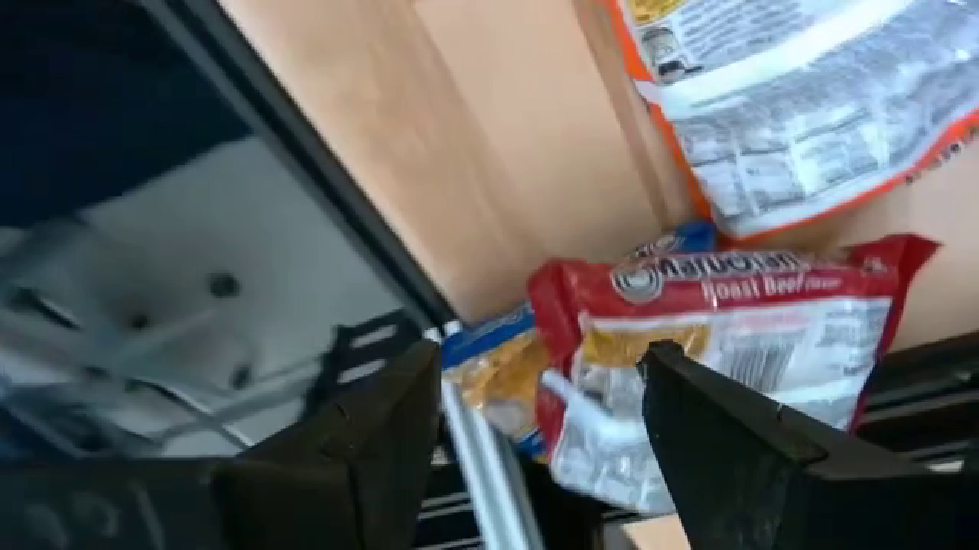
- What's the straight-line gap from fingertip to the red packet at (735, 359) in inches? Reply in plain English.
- The gap is 3.3 inches.
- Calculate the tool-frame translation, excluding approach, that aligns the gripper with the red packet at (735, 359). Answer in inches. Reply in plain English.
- It's 2.7 inches right and 0.9 inches down.
